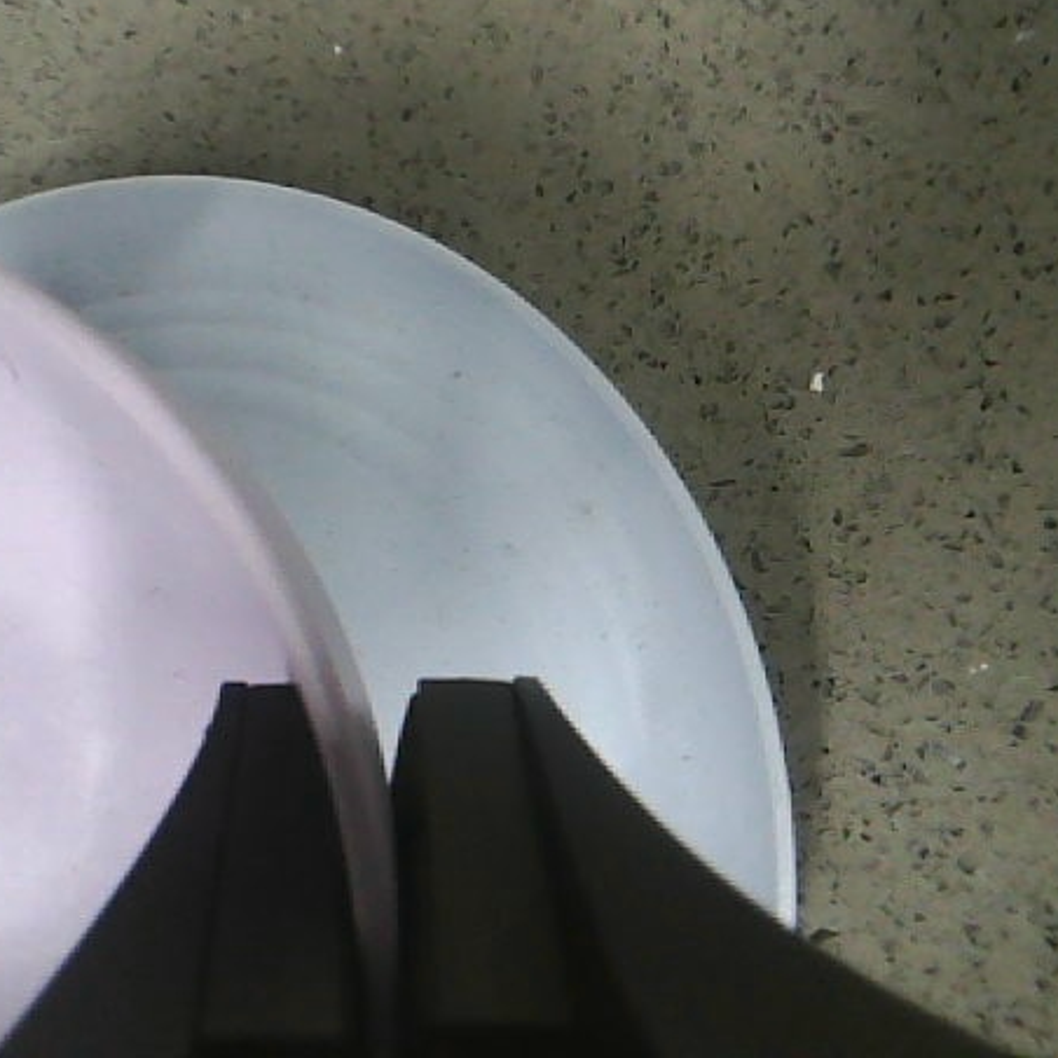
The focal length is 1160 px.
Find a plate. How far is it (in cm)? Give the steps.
Pixel: (490, 518)
Opposite edges: (171, 178), (790, 920)
Size in pixels = √((790 − 171)² + (920 − 178)²) = 966 px
Real size ≈ 15.6 cm
Distance from the camera = focal length × real size / size in pixels = 1160 × 15.6 / 966 = 18.7 cm
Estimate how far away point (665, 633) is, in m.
0.181
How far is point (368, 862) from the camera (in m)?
0.090
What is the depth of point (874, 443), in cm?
19.0
